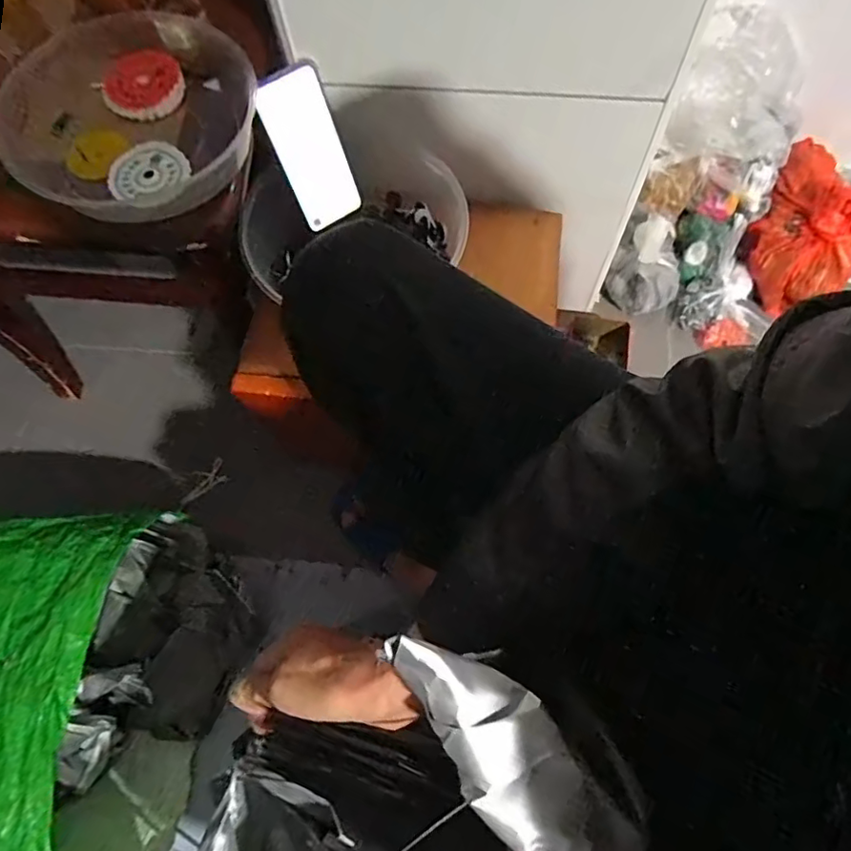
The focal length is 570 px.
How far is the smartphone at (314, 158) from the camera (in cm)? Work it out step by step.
Edge pixels: (278, 73), (344, 219)
Actual size parallel to the image plane ~ 17.5 cm
Size in pixels = sqrt((344 - 278)**2 + (219 - 73)**2) = 160 px
Distance from the camera = focal length * actual size / size in pixels = 570 * 17.5 / 160 = 62.3 cm
